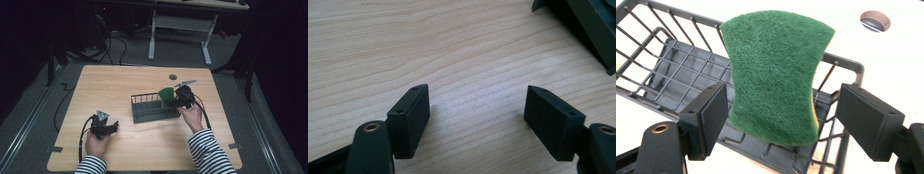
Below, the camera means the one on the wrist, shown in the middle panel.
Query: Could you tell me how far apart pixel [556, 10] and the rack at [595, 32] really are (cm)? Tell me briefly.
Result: The distance of pixel [556, 10] from the rack at [595, 32] is about 5.8 cm.
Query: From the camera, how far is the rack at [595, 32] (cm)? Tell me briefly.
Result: The rack at [595, 32] is at a depth of 12.3 cm.
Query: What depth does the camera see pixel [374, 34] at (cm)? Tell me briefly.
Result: Along the camera's viewing axis, pixel [374, 34] is 14.7 cm out.
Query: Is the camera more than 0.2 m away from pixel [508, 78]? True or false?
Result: False
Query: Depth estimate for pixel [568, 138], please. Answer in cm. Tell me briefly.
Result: The camera sees pixel [568, 138] at a depth of 6.3 cm.
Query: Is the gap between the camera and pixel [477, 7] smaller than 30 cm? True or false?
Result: True
